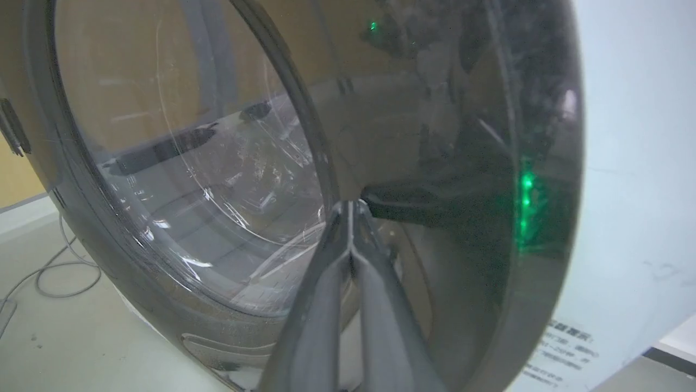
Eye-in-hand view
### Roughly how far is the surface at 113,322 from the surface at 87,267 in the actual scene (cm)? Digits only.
22.4

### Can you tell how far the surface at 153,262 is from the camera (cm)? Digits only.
29.9

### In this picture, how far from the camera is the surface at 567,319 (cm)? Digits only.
11.8

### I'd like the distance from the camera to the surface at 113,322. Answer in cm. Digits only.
56.9

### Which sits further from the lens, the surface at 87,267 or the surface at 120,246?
surface at 87,267

